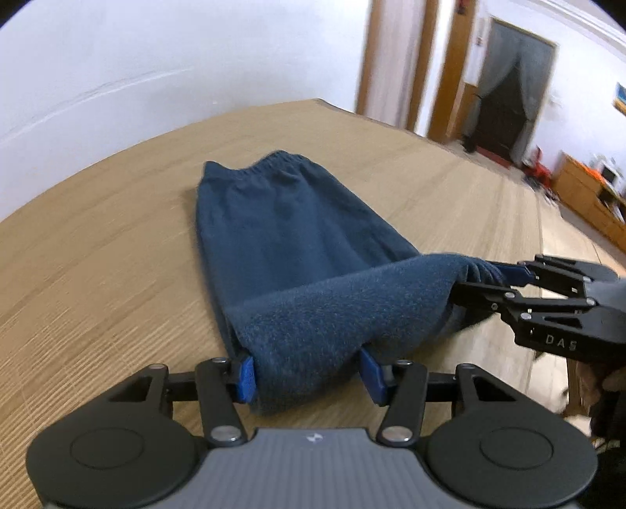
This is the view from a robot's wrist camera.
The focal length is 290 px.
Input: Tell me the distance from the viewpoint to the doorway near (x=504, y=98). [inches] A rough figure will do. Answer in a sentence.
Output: The z-distance from the camera to the doorway near (x=504, y=98) is 123 in.
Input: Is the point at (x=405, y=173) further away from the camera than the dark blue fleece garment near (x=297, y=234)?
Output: Yep.
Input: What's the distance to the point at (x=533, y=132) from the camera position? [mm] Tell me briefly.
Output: The point at (x=533, y=132) is at a depth of 3232 mm.
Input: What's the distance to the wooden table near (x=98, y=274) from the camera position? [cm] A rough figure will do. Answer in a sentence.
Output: In this image, the depth of the wooden table near (x=98, y=274) is roughly 27 cm.
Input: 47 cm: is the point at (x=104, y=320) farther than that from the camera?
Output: Nope.
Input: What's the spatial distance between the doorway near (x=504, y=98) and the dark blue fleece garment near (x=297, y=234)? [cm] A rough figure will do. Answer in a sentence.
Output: The distance of the doorway near (x=504, y=98) from the dark blue fleece garment near (x=297, y=234) is about 476 cm.
